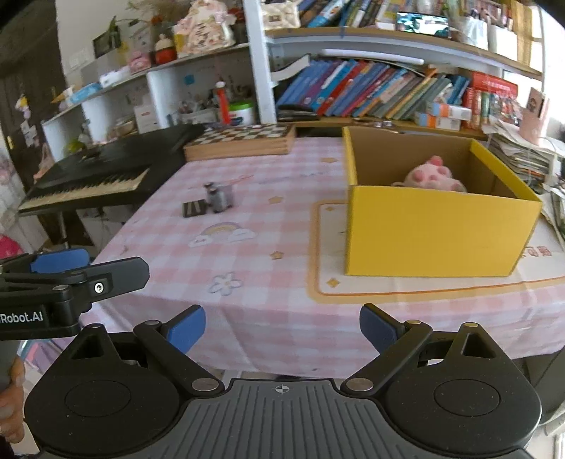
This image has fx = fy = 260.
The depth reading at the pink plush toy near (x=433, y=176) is 13.5 inches.
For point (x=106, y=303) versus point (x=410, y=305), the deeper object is point (x=106, y=303).
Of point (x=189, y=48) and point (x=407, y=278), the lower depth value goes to point (x=407, y=278).
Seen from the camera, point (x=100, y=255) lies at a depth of 15.2 inches.
